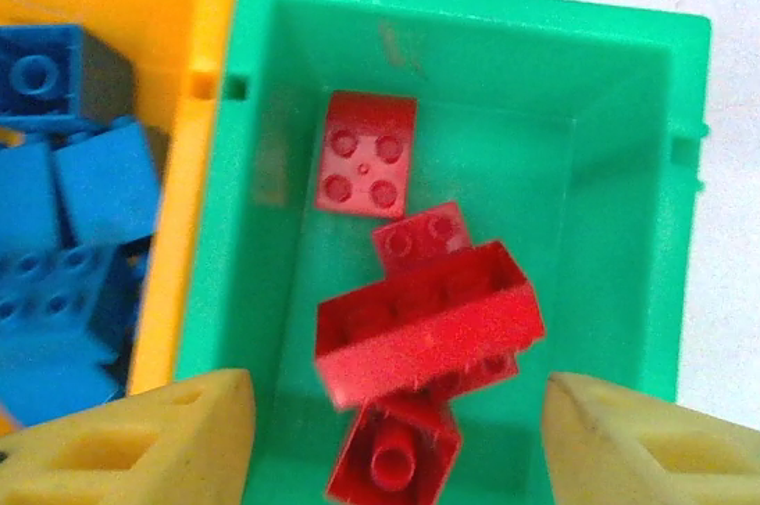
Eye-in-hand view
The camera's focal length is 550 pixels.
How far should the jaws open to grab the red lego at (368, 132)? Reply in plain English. The physical width of the red lego at (368, 132) comes out to 3.1 centimetres.
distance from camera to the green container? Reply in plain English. In this image, the depth of the green container is roughly 20.7 centimetres.
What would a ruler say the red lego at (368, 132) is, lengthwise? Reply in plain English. From one end to the other, the red lego at (368, 132) is roughly 4.4 centimetres.
